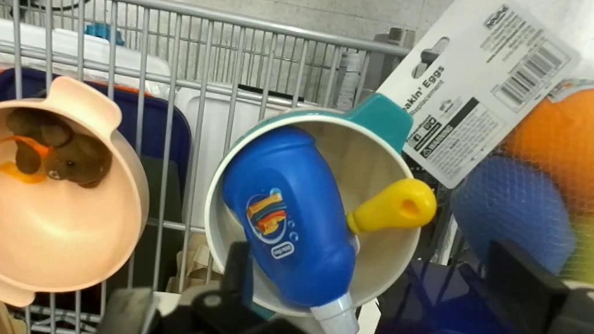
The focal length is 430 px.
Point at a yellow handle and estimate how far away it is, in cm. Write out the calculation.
Location: (394, 206)
Edges: (355, 209), (435, 200)
Apparent size = sqrt((435 - 355)^2 + (209 - 200)^2) = 81 px
Actual size: about 4.7 cm
Distance = focal length * actual size / apparent size = 430 * 4.7 / 81 = 25.0 cm
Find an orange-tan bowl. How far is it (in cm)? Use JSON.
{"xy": [54, 235], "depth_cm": 30.6}
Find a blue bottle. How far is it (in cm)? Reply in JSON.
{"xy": [295, 218], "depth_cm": 23.9}
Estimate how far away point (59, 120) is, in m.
0.256
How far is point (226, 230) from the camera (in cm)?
27.8
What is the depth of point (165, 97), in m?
0.676
